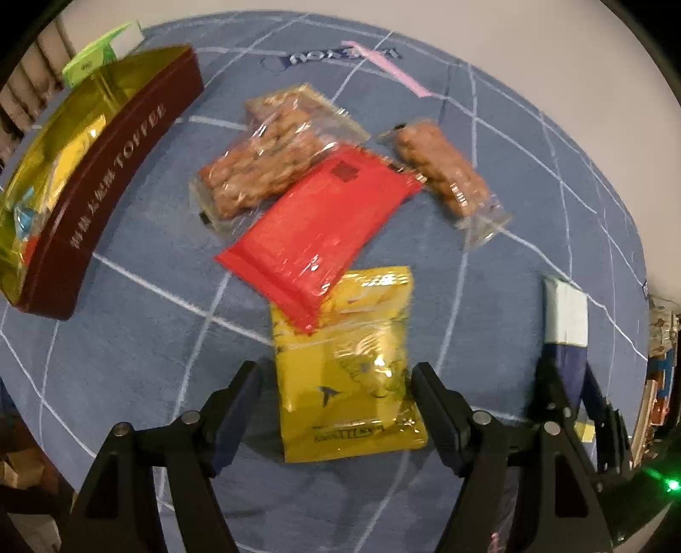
Any idea how far the yellow snack packet @ <349, 374> is from the red packet @ <315, 243> in cm? Digits only.
=> 5.1
Any idea how far the point at <327, 506> is from the point at <371, 242> in cm? Digits only.
=> 12.1
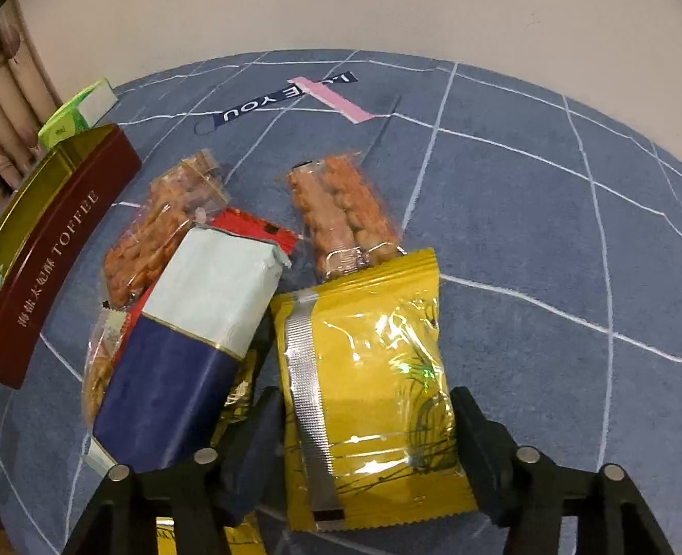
Any idea how far the pink strip @ <331, 97> is from the blue-and-white packet @ <187, 353> in cm? Digits only.
=> 24.0
Any idea how far the point at <399, 406> is from the yellow packet @ <367, 373> in cm? Digits only.
=> 1.6
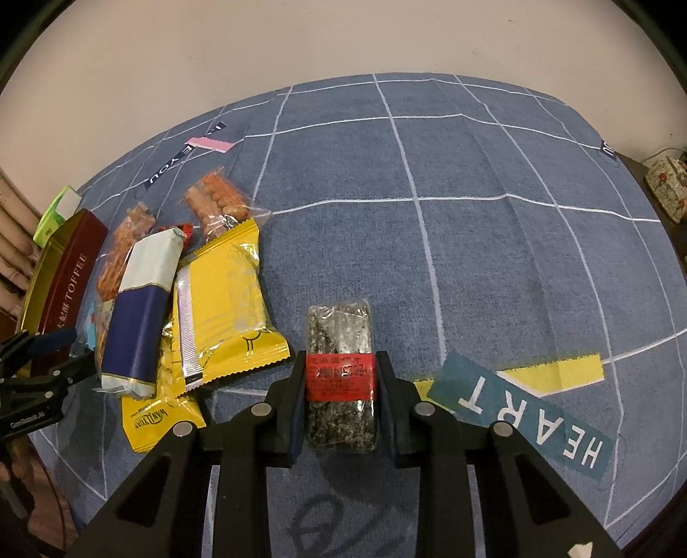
Any idea how far the point at <504, 287> is from the red label @ <341, 378> in cm? Digits only.
=> 10.8
Any idea how far the point at <357, 146> is from the point at <436, 471> in cm? Digits only.
=> 23.4
